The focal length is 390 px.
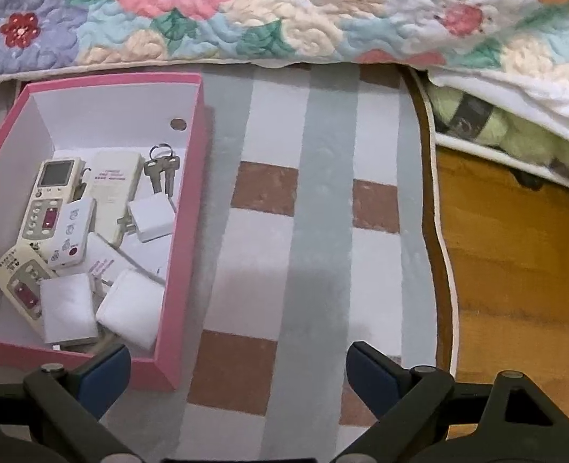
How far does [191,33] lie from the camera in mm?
390

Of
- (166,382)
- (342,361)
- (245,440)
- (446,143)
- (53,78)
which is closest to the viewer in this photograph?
(166,382)

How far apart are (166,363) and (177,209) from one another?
0.110 m

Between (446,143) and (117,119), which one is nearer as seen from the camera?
(117,119)

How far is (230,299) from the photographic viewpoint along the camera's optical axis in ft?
1.196

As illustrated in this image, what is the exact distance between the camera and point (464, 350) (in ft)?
1.207

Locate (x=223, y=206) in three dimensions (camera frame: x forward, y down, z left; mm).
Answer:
(418, -27, 64)

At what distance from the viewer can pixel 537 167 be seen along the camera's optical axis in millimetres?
486

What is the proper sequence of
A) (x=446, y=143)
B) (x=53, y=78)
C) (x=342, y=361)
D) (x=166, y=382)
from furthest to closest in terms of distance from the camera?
(x=446, y=143), (x=53, y=78), (x=342, y=361), (x=166, y=382)

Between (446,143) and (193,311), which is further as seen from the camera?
(446,143)

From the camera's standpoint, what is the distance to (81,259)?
331 mm

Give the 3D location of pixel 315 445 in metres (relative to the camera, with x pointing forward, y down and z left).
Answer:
(0.302, 0.179, -0.030)

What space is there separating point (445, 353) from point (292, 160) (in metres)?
0.269

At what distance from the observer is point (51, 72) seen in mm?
378

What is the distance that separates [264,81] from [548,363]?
47.9cm

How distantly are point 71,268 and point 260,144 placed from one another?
25.4cm

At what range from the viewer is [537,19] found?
0.310 metres

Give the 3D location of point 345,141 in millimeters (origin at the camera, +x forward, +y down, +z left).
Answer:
(473, -109, -75)

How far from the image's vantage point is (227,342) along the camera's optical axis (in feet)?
1.122

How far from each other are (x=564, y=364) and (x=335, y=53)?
438 mm

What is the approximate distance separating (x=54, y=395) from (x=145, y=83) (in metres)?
0.369

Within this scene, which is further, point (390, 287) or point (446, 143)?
point (446, 143)

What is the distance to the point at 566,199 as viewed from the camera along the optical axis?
1.681 ft
